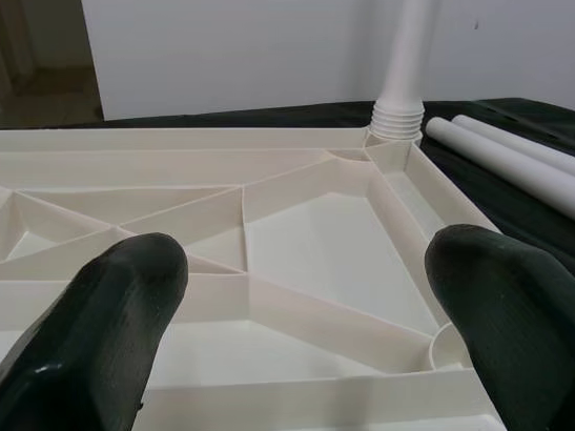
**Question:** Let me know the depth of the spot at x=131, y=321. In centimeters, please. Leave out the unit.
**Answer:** 7.0

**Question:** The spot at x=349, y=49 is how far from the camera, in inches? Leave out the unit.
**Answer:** 20.9

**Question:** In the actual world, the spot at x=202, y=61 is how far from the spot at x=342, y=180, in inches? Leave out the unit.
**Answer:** 11.1

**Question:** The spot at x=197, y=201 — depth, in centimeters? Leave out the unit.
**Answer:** 26.2

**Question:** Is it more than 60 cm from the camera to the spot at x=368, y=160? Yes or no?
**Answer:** No

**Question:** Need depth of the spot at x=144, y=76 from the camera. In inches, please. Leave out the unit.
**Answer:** 19.8

